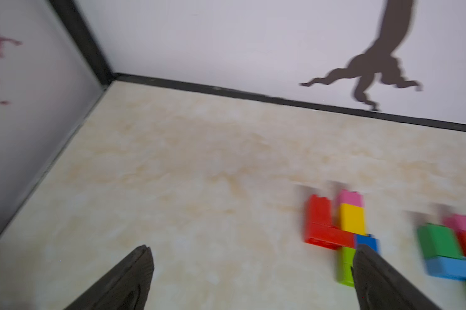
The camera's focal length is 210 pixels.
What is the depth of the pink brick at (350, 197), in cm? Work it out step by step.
True span ≈ 3.7 cm
Opposite edges: (339, 195), (363, 200)
Span in the image = √((363 - 339)² + (200 - 195)²) = 25 px
Depth = focal length × true span / span in the image = 210 × 3.7 / 25 = 31.1 cm
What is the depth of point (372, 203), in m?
0.353
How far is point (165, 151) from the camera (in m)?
0.386
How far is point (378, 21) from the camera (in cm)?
36.4
